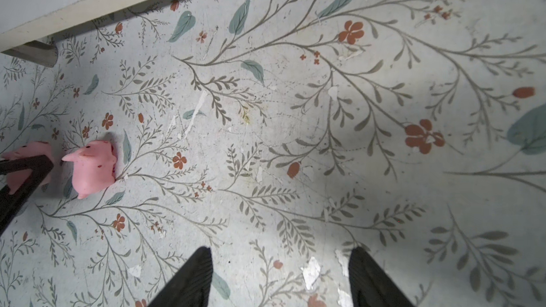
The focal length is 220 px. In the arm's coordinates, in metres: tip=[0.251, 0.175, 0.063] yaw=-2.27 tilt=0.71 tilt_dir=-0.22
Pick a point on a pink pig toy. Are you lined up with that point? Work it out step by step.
Pink pig toy: at (94, 160)
Going straight down, the gripper lands at: (309, 227)
Gap right in the picture ≈ -0.189 m
Gap up in the picture ≈ 0.043 m
Picture right, in the arm's axes = (cos(yaw), sin(yaw)) = (cos(-2.27), sin(-2.27)) = (-0.644, -0.765)
Picture up, in the arm's axes = (-sin(yaw), cos(yaw)) = (0.765, -0.644)
Move = gap right · picture right + gap up · picture up = -0.189 · (-0.644, -0.765) + 0.043 · (0.765, -0.644) = (0.155, 0.117) m
Target = tip + move = (0.251, 0.175) + (0.155, 0.117) = (0.406, 0.292) m
Distance to move = √(0.155² + 0.117²) = 0.194 m
Lined up (within 0.02 m)? 0.194 ≥ 0.02, so no
